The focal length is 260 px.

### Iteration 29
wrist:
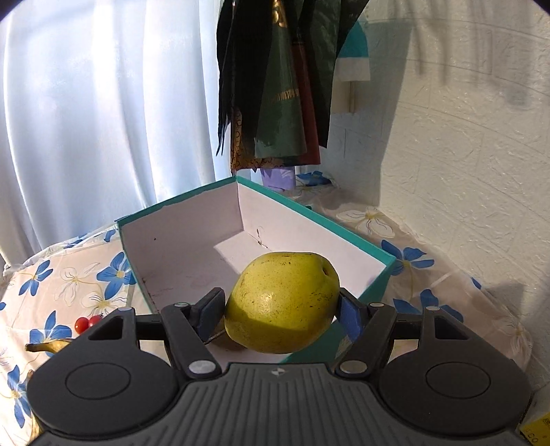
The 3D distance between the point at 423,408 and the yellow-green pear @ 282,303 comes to 0.074 m.
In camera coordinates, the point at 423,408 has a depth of 0.038 m.

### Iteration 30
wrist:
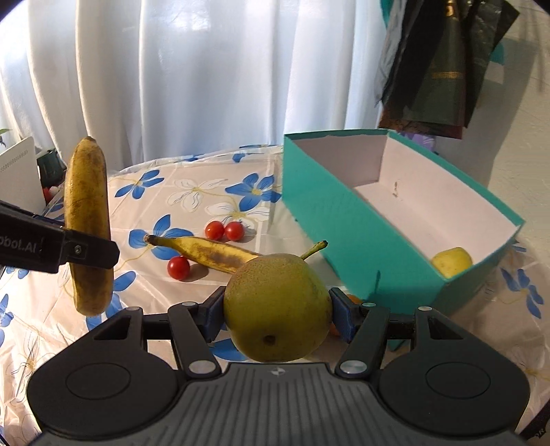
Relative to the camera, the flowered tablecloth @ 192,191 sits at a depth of 0.434 m.
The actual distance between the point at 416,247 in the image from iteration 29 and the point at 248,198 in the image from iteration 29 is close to 0.301 m.
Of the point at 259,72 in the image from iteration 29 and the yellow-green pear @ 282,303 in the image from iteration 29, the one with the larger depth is the point at 259,72 in the image from iteration 29.
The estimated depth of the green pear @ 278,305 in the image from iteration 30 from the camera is 0.103 m.
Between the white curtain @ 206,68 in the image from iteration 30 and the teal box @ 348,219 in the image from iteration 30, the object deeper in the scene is the white curtain.
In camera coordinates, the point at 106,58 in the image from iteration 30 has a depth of 0.369 m.
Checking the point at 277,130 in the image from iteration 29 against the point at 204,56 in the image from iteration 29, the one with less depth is the point at 277,130 in the image from iteration 29.
